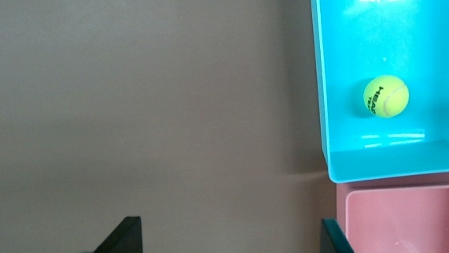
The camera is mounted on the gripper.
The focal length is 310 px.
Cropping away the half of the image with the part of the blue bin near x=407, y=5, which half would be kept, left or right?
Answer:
Left.
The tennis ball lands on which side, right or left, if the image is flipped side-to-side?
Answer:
Left.
